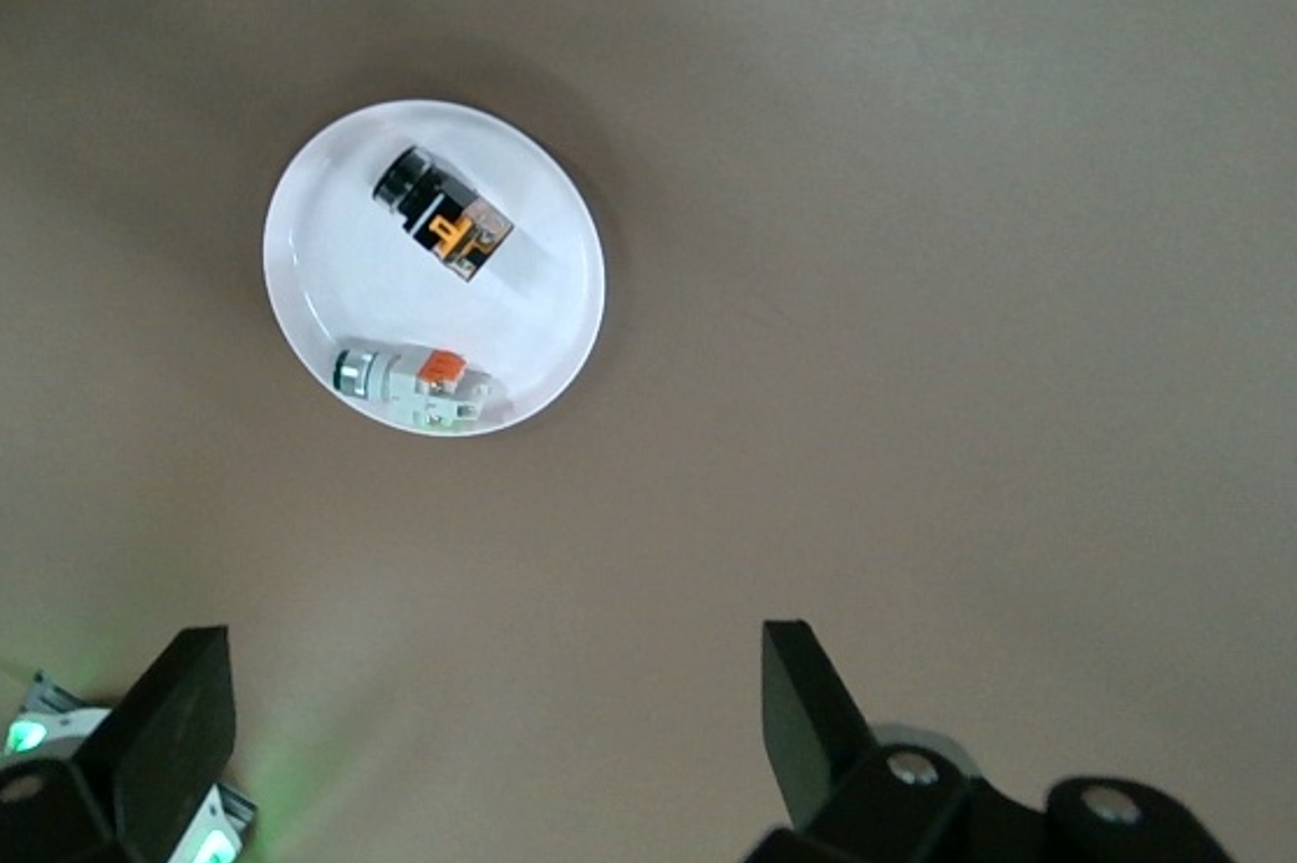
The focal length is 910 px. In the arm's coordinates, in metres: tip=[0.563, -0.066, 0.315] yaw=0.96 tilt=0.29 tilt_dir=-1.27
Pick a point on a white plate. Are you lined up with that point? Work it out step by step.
White plate: pixel (351, 283)
Spot straight below the gripper: (640, 218)
Gap right in the picture ≈ -0.157 m
Gap up in the picture ≈ -0.040 m
Picture right, in the arm's axes = (cos(yaw), sin(yaw)) = (cos(0.96), sin(0.96)) = (0.574, 0.819)
Picture up, in the arm's axes = (-sin(yaw), cos(yaw)) = (-0.819, 0.574)
Move = gap right × picture right + gap up × picture up = -0.157 × (0.574, 0.819) + (-0.040) × (-0.819, 0.574) = (-0.057, -0.152) m
Target = tip + move = (0.563, -0.066) + (-0.057, -0.152) = (0.506, -0.218) m
Length of the move = √((-0.057)² + (-0.152)²) = 0.162 m
Lined up (within 0.02 m)? 0.162 ≥ 0.02, so no
